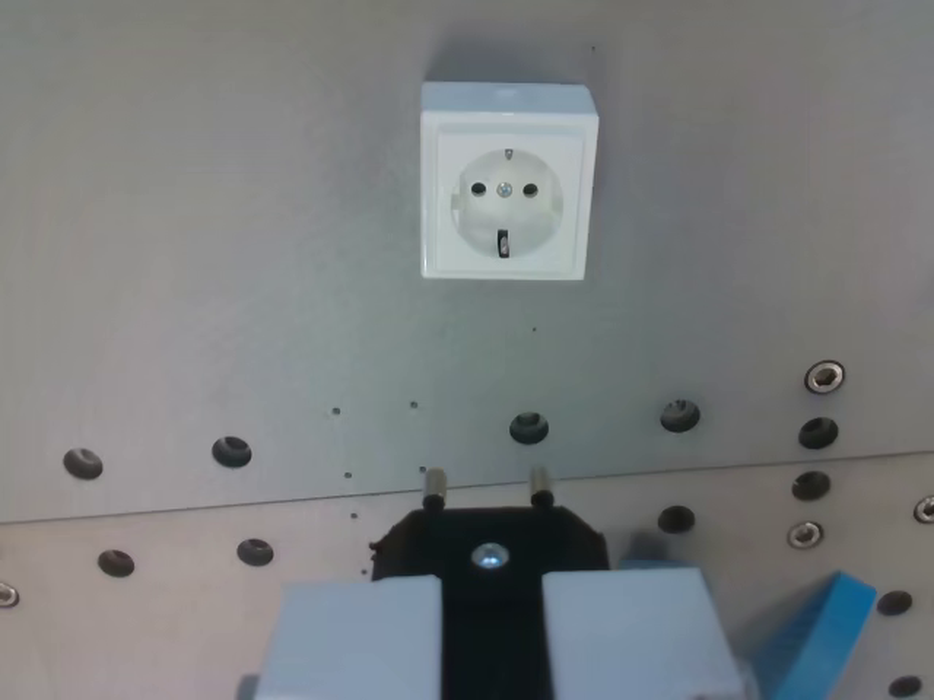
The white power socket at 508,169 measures 5.9 cm across.
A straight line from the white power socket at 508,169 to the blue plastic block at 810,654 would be 30.0 cm long.
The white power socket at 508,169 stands 5.1 cm high.
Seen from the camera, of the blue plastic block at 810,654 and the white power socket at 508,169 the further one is the blue plastic block.
